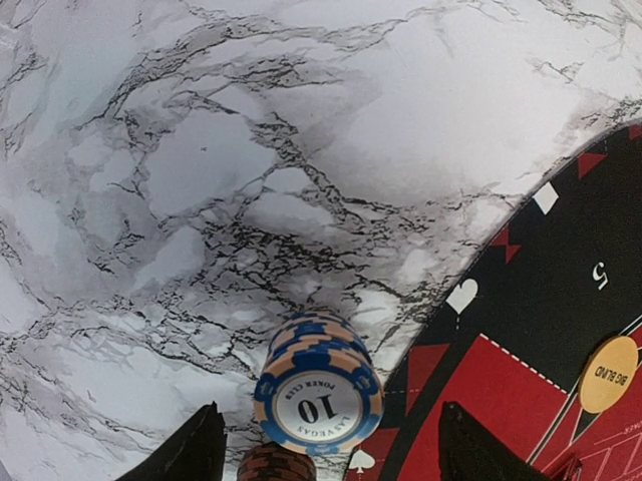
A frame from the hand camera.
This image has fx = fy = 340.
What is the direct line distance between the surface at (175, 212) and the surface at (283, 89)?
Looks like 3 inches.
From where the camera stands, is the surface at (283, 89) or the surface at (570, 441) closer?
The surface at (283, 89), it seems.
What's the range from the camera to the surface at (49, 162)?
I'd estimate 5 inches.
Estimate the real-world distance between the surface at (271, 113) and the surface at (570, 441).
It's about 10 inches.
